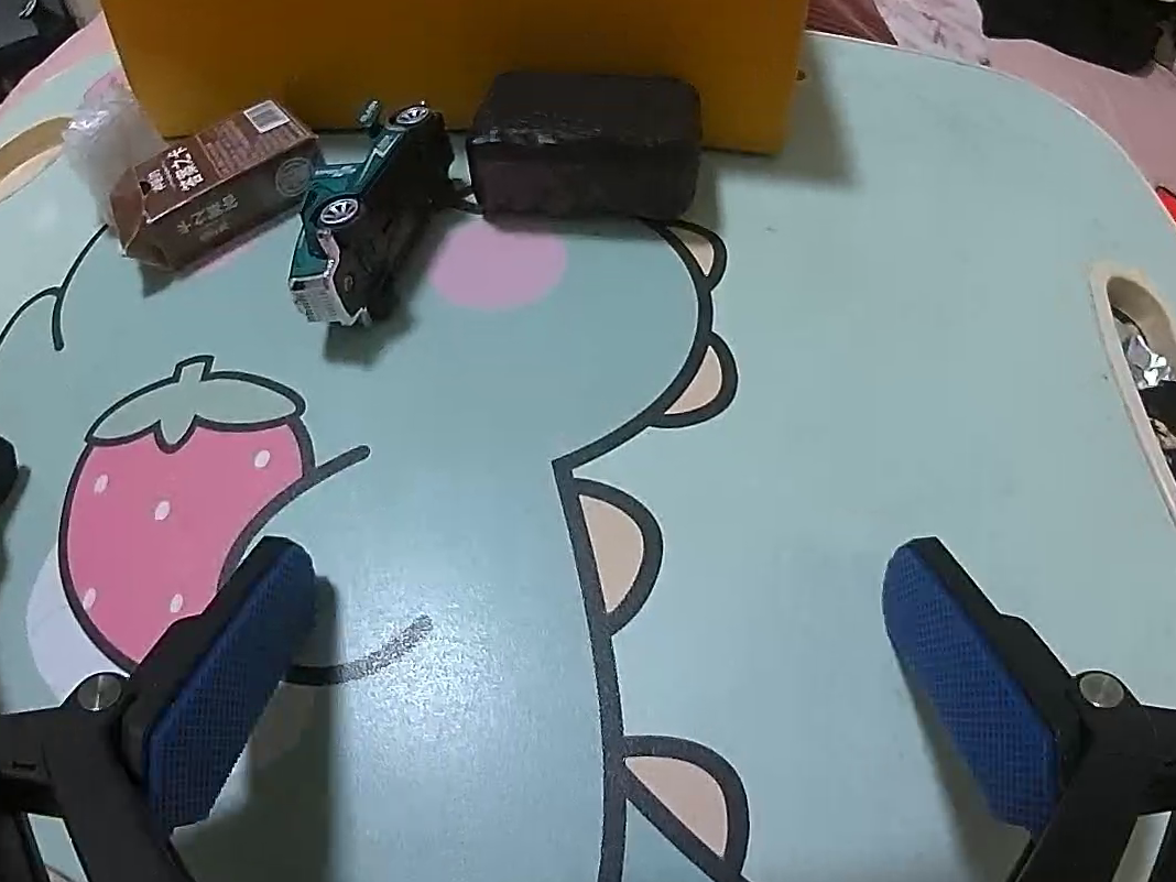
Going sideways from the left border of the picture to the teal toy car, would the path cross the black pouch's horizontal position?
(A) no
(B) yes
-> (A) no
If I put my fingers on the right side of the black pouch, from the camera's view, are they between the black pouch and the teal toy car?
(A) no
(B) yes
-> (A) no
